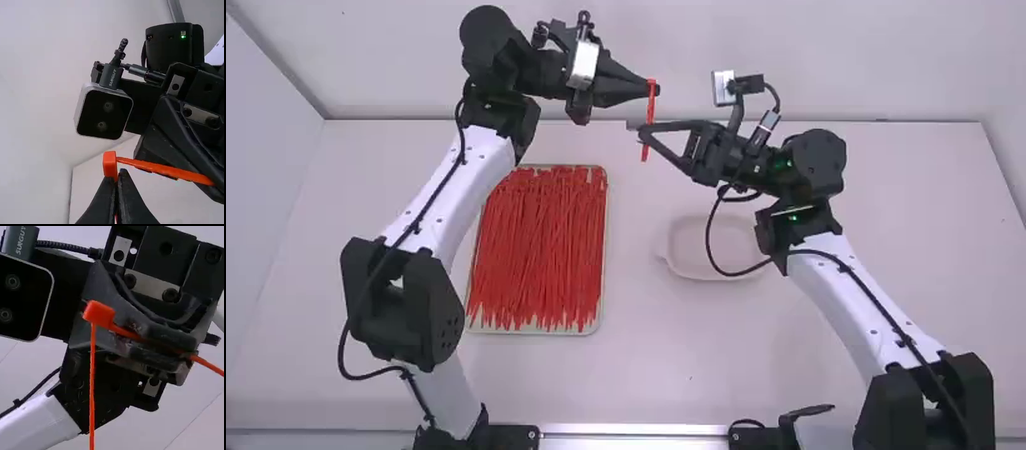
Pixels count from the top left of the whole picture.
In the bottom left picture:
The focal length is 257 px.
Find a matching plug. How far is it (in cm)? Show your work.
Position in the image: (19, 229)
Opposite edges: (5, 231), (36, 241)
Size in pixels = √((36 − 5)² + (241 − 231)²) = 33 px
Physical size ≈ 1.7 cm
Depth = focal length × physical size ÷ size in pixels = 257 × 1.7 ÷ 33 = 13.2 cm
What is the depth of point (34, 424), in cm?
25.9
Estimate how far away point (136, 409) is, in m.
0.858
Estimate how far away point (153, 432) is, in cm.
86.8
